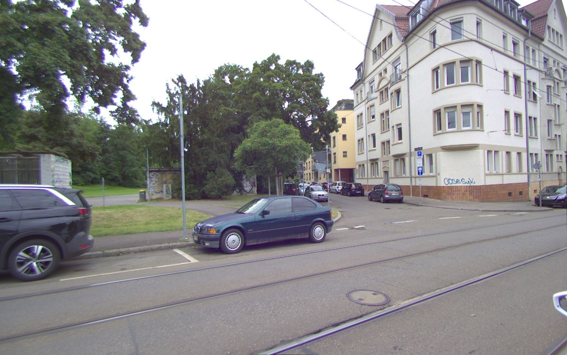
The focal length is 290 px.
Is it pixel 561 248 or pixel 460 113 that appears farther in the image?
pixel 460 113

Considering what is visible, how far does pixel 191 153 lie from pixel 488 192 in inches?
929

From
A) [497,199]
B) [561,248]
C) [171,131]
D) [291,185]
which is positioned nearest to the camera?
[561,248]

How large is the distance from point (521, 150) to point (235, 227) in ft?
99.5

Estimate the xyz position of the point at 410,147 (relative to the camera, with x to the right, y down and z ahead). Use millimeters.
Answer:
(11645, -2884, 27223)

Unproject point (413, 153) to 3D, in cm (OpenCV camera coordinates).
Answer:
(1007, -200, 2282)

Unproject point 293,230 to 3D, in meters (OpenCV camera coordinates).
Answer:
(0.23, 1.35, 8.12)

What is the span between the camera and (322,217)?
8883 mm

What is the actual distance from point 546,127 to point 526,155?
4704 millimetres

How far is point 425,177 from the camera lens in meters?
25.0

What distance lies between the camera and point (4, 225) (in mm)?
4913

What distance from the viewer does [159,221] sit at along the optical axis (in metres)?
10.8

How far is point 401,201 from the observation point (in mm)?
22770

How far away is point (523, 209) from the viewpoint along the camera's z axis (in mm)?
16350

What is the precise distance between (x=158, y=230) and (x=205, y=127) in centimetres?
1430

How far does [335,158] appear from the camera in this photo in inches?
1993

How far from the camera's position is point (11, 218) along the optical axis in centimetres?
492

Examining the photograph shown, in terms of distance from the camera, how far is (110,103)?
11.7 metres

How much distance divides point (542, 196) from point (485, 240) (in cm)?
1933

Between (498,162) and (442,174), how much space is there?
5.22m

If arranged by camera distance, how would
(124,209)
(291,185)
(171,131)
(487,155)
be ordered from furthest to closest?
(291,185) > (487,155) > (171,131) > (124,209)

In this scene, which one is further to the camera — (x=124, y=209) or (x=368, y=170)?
(x=368, y=170)

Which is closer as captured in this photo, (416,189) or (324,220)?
(324,220)
